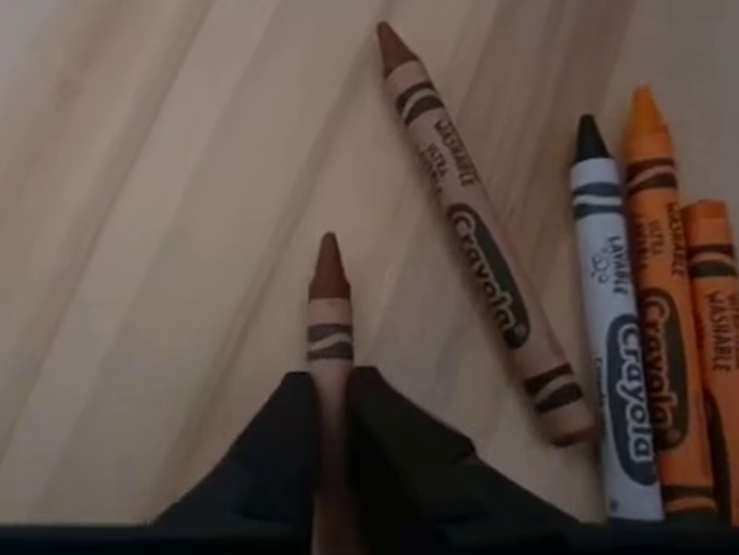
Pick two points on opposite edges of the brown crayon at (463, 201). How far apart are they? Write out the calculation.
Real size: about 7.5 cm
Opposite edges: (379, 24), (577, 439)
Apparent size = sqrt((577 - 379)^2 + (439 - 24)^2) = 460 px
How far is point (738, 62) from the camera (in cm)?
10.3
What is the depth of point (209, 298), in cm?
9.6
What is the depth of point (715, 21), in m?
0.105
